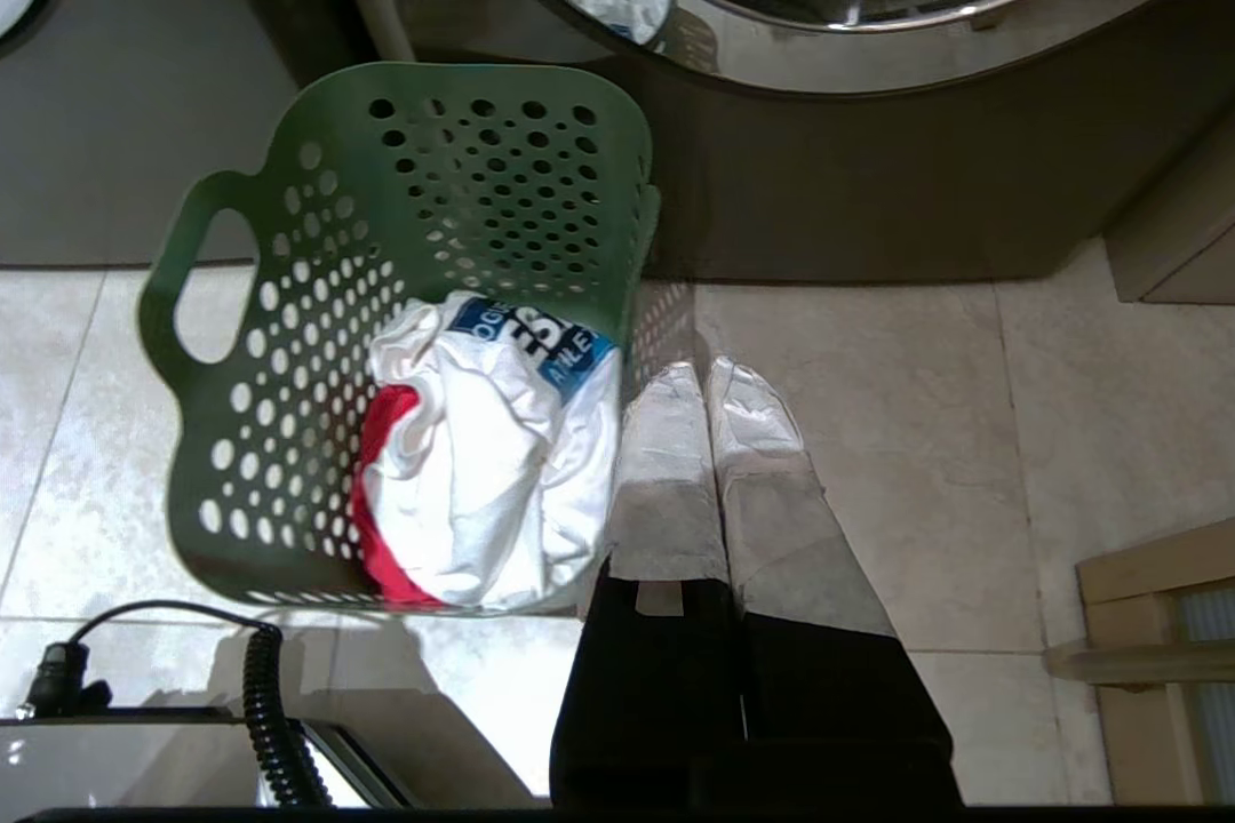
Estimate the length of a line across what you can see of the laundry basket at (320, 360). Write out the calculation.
True span ≈ 39.8 cm
Opposite edges: (169, 523), (588, 74)
Apparent span = √((588 - 169)² + (523 - 74)²) = 614 px
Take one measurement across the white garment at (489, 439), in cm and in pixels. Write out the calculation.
True span ≈ 26.1 cm
Opposite edges: (479, 607), (499, 302)
Apparent span = √((499 - 479)² + (607 - 302)²) = 306 px
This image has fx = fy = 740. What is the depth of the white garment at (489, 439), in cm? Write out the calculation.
Depth = focal length × true span / apparent span = 740 × 26.1 / 306 = 63.1 cm
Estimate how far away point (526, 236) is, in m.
0.689
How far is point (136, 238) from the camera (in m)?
0.756
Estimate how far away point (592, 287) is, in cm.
74.0
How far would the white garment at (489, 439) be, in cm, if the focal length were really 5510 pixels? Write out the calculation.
Depth = focal length × true span / apparent span = 5510 × 26.1 / 306 = 470.0 cm
